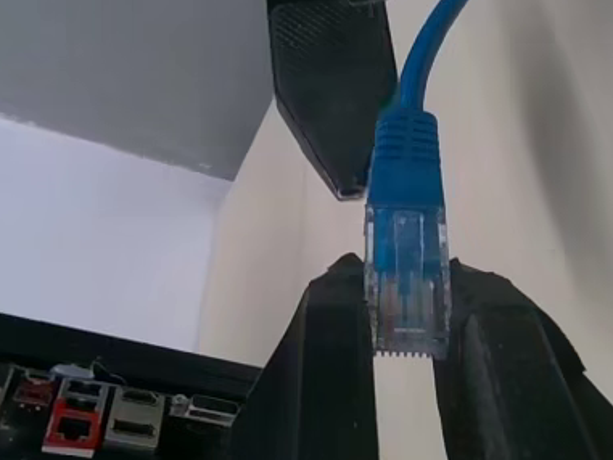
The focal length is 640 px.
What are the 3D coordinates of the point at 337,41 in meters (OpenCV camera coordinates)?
(0.007, -0.042, 0.140)

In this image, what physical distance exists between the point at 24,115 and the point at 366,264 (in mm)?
942

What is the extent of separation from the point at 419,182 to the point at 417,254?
12mm

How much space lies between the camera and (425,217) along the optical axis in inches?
3.53

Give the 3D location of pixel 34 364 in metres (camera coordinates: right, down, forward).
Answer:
(-0.116, 0.058, 0.280)

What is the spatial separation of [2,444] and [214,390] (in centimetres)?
9.0

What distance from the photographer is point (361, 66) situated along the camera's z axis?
0.14 meters

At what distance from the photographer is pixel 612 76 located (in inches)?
6.82

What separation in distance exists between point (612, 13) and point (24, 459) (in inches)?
10.49

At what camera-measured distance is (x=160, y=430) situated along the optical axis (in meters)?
0.28

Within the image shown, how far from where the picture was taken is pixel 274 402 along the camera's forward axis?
67 millimetres

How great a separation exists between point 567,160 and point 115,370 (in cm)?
21.2

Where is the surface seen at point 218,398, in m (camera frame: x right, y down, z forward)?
(-0.041, 0.079, 0.303)

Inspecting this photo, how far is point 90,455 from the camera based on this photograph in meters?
0.27

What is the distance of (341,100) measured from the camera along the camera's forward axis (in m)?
0.14

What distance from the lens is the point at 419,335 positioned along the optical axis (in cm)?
8.2

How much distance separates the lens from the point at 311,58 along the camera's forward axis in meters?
0.14
